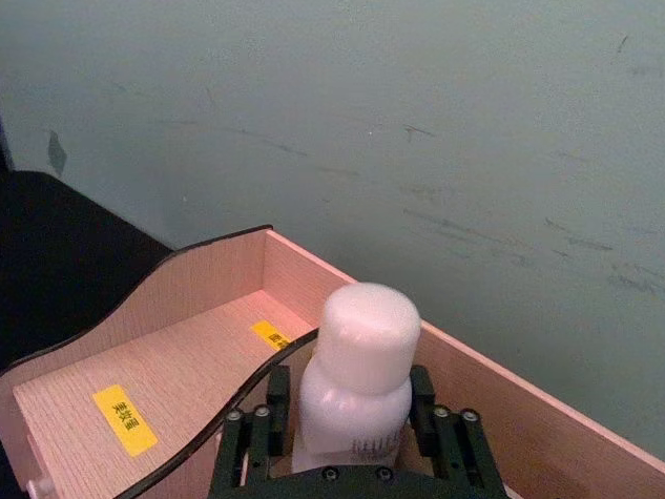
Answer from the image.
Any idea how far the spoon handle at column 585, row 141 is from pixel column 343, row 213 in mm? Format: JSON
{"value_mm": null}

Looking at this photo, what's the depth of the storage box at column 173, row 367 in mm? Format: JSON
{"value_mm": 251}

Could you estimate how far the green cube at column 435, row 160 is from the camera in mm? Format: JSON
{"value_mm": null}

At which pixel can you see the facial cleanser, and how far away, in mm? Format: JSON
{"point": [357, 360], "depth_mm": 138}

